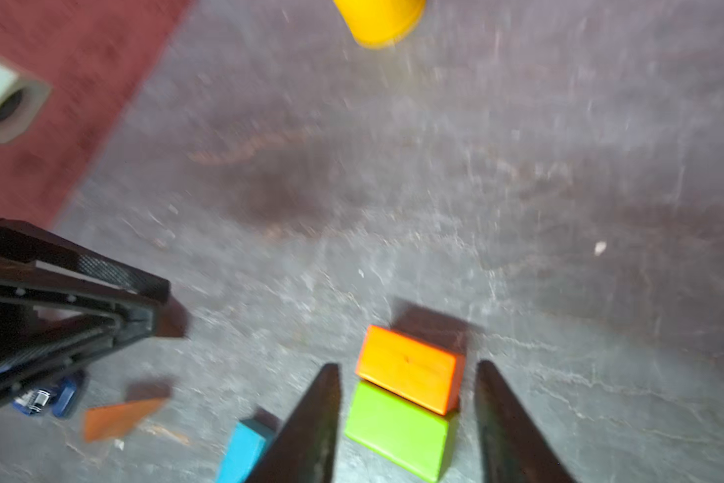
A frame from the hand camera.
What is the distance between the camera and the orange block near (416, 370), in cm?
19.8

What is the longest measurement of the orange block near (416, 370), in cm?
6.3

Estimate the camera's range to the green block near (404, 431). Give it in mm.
190

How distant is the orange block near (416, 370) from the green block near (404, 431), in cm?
3.1

